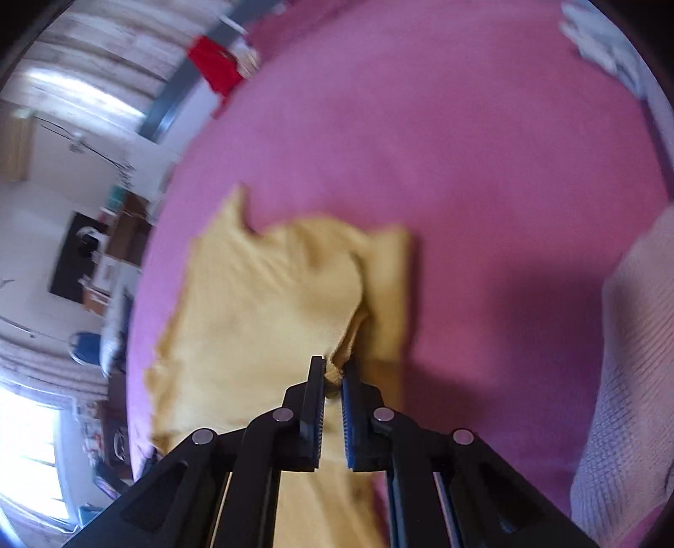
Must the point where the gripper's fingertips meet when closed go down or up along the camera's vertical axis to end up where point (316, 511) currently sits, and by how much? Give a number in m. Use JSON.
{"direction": "down", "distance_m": 0.116}

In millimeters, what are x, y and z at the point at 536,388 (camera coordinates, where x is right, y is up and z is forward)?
(96, -44, 86)

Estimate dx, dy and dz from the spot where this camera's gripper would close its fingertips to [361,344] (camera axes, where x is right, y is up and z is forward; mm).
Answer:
(16, 9, 12)

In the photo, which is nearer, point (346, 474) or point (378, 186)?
point (346, 474)

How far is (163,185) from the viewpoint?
1489mm

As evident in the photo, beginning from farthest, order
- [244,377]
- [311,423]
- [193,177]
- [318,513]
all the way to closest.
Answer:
[193,177] > [244,377] > [318,513] > [311,423]

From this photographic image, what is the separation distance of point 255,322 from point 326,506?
153 mm

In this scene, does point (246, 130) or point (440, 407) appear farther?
point (246, 130)

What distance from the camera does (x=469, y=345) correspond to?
115 millimetres

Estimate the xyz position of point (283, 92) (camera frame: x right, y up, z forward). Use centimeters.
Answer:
(-9.5, 40.3, 39.6)

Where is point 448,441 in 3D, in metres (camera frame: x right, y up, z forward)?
(0.037, -0.046, 0.066)

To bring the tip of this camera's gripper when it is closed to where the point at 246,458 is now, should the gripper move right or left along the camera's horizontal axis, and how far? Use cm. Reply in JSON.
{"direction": "left", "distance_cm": 2.4}

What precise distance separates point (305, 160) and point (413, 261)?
0.589 feet

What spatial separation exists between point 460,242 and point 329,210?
4.40 inches

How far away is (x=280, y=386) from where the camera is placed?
0.551 ft

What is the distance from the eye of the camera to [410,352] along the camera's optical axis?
0.439 ft

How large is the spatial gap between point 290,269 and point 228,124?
0.71 metres

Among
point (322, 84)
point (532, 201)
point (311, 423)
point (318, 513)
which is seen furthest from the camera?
point (322, 84)

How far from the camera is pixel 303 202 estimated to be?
9.08 inches

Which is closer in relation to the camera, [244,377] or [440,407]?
[440,407]

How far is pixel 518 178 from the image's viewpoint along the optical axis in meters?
0.11

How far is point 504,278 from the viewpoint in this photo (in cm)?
11.0

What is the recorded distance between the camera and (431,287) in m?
0.14

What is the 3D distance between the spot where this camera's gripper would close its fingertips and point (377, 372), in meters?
0.03

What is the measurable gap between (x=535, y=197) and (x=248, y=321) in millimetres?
227

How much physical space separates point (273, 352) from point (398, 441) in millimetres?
132

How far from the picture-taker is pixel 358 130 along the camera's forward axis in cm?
20.9
